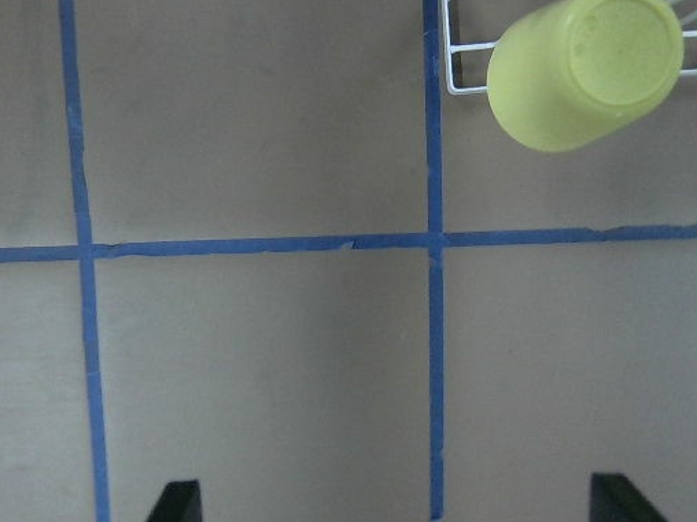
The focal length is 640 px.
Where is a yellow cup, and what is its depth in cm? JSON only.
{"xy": [586, 63], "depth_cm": 26.5}
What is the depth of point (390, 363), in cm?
44.1
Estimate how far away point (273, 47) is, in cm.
41.8
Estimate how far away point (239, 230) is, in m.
0.432
